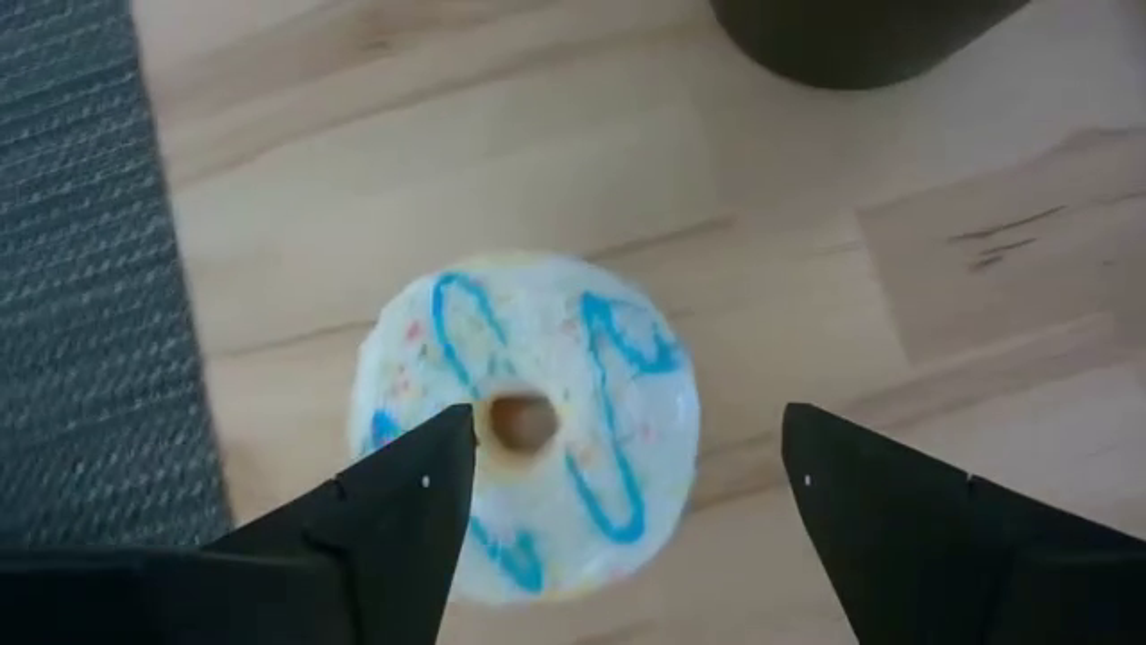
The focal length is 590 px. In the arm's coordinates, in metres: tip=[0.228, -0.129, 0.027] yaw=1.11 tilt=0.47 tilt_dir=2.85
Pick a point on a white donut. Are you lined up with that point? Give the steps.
White donut: at (520, 323)
Where the gripper would land: (630, 418)
Error right in the picture ≈ -0.025 m
Error up in the picture ≈ 0.022 m
Picture right, in the arm's axes = (cos(yaw), sin(yaw)) = (cos(1.11), sin(1.11)) = (0.445, 0.896)
Picture up, in the arm's axes = (-sin(yaw), cos(yaw)) = (-0.896, 0.445)
Move = error right × picture right + error up × picture up = -0.025 × (0.445, 0.896) + 0.022 × (-0.896, 0.445) = (-0.031, -0.013) m
Target = tip + move = (0.228, -0.129) + (-0.031, -0.013) = (0.197, -0.142) m
Distance to move = √((-0.031)² + (-0.013)²) = 0.034 m
Lined up (within 0.02 m)? 0.034 ≥ 0.02, so no
